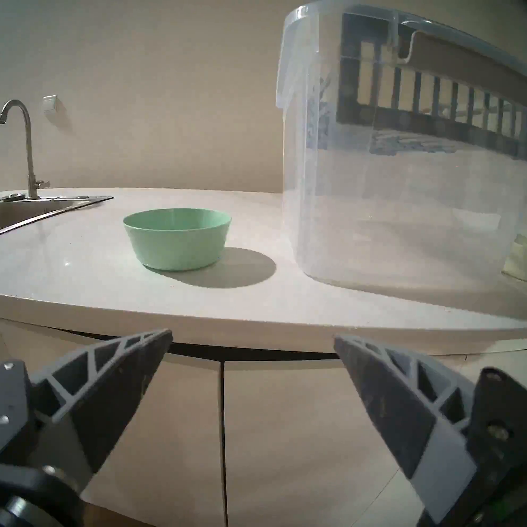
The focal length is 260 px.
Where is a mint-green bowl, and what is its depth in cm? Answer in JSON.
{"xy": [176, 237], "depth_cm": 23.7}
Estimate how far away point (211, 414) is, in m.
0.204
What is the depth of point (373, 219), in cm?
22.0
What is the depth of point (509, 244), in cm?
22.6
